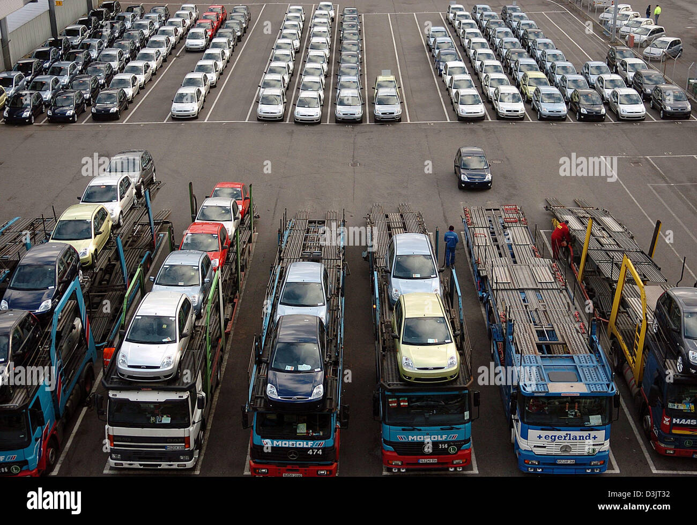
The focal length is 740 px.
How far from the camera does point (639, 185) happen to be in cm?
3025

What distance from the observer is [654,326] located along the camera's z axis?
16.8 metres

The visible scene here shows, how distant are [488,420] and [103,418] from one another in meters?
8.80

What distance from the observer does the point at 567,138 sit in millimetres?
35250

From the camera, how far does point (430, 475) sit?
15414mm

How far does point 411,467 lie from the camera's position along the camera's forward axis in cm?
1515

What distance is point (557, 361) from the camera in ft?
51.2

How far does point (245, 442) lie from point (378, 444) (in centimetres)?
295

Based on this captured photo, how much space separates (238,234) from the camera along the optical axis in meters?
22.8

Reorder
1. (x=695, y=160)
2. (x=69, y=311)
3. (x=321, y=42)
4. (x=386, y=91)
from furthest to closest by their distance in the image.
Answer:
(x=321, y=42) → (x=386, y=91) → (x=695, y=160) → (x=69, y=311)

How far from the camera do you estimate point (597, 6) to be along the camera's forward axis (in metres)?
59.2

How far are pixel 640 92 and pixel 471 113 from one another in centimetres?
1037

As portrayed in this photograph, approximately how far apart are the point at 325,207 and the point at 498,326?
11.3 metres

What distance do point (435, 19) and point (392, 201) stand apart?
33076 mm

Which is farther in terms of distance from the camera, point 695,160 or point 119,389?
point 695,160

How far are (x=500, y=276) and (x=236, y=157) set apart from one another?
1660 centimetres

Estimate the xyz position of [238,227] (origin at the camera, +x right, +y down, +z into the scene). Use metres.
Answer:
(-3.57, -1.13, 24.11)

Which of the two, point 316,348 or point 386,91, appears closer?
point 316,348

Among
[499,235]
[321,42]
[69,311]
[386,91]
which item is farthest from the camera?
[321,42]

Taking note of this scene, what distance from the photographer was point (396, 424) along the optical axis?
14812mm

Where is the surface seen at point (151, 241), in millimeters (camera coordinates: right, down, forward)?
(-6473, -705, 24453)

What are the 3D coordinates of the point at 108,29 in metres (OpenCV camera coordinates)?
(-16.35, -15.85, 50.72)

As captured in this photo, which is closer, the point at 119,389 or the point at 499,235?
the point at 119,389
